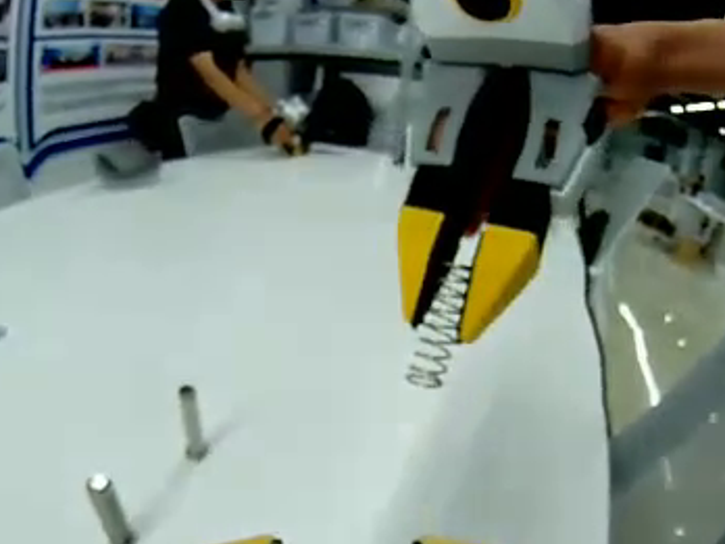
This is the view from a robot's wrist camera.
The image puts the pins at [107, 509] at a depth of 0.180 m.
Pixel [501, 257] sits 0.159 m from the camera.
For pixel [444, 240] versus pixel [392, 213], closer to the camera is pixel [444, 240].
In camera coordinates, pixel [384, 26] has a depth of 2.293 m.
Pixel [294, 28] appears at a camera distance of 2.427 m.
